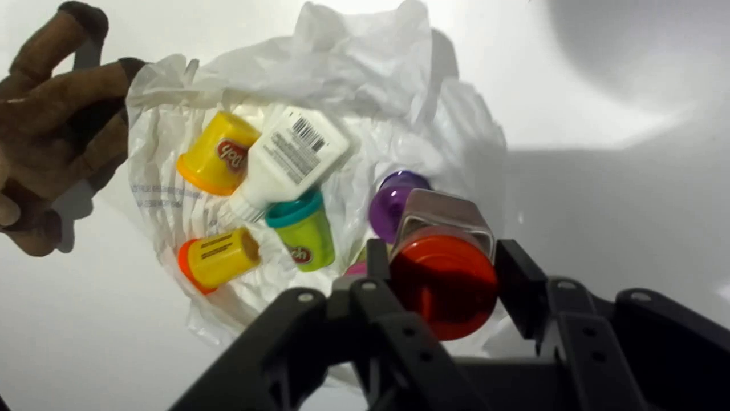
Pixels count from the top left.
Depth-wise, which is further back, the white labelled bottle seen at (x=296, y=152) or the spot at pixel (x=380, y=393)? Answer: white labelled bottle seen at (x=296, y=152)
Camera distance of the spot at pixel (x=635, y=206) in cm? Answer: 32.6
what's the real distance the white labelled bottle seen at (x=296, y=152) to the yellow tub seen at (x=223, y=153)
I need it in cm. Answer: 6.0
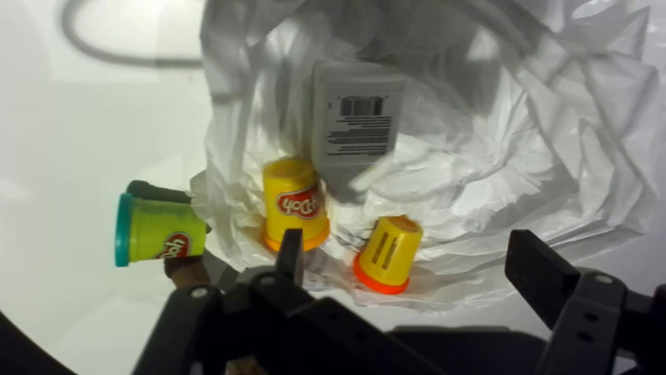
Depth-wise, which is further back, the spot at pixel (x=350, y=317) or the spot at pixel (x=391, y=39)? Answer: spot at pixel (x=391, y=39)
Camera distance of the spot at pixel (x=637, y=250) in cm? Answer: 48.2
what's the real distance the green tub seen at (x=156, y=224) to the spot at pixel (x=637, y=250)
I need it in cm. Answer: 55.1
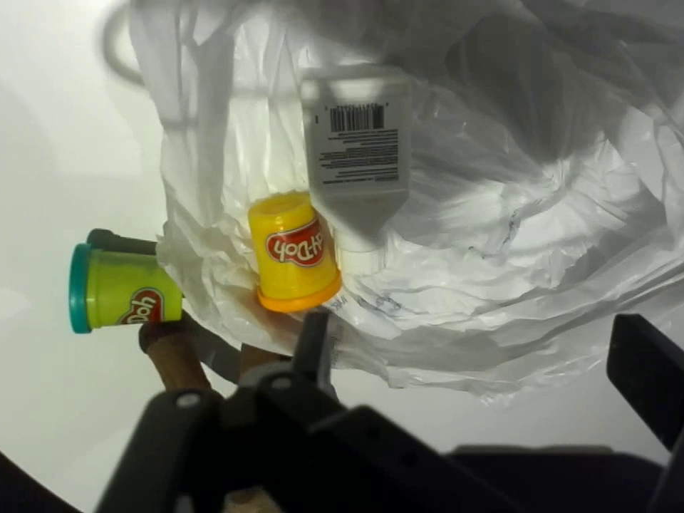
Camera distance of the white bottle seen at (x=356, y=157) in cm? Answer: 27.2
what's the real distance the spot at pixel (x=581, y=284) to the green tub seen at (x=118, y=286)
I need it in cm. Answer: 29.6
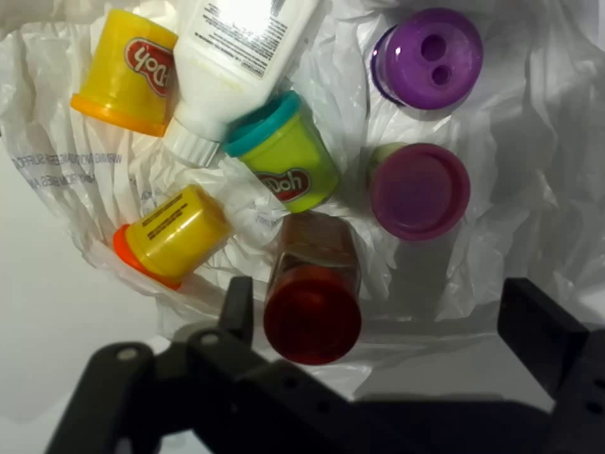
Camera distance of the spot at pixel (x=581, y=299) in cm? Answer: 32.2
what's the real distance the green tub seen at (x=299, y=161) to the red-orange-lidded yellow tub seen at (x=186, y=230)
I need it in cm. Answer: 7.6
